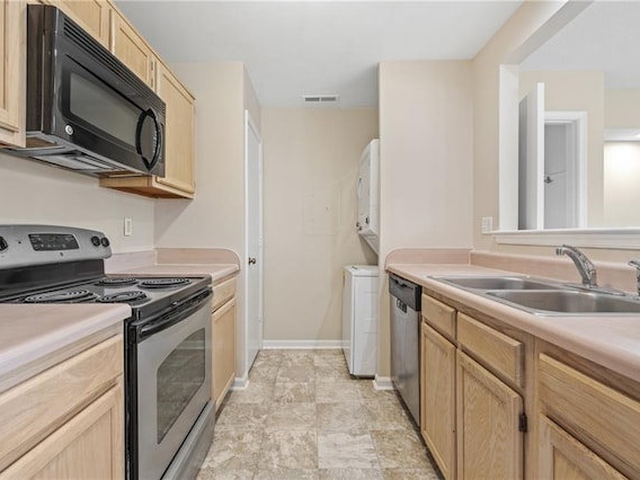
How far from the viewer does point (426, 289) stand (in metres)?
1.71

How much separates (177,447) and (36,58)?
1478 mm

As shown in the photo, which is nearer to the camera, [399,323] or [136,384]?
[136,384]

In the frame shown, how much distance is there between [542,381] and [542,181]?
1.68m

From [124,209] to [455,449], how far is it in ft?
7.29

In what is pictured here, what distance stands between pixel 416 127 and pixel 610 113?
1.46 meters

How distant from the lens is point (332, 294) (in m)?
3.41

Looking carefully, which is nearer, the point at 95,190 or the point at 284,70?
the point at 95,190

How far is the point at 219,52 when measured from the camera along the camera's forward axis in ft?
7.79

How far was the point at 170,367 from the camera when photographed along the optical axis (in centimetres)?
127

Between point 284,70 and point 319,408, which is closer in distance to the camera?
point 319,408

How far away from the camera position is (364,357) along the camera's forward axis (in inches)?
103

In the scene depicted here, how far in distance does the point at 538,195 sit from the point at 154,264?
2.69 metres

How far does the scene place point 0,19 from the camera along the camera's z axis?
0.92 m

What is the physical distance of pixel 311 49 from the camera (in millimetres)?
2337

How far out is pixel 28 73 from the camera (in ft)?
3.28

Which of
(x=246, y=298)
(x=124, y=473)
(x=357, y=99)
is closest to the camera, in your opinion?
(x=124, y=473)

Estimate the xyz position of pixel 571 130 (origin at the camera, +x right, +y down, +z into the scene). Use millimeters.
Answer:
(1944, -848, 2556)

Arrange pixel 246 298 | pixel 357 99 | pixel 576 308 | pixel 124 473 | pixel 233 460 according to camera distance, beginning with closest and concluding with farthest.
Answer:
pixel 124 473, pixel 576 308, pixel 233 460, pixel 246 298, pixel 357 99

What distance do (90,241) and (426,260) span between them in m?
2.17

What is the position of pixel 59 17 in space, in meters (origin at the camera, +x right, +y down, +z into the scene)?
(-0.84, -0.71, 1.03)

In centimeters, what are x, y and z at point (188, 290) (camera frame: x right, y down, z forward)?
(-58, 22, 144)

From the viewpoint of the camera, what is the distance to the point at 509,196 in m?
2.17
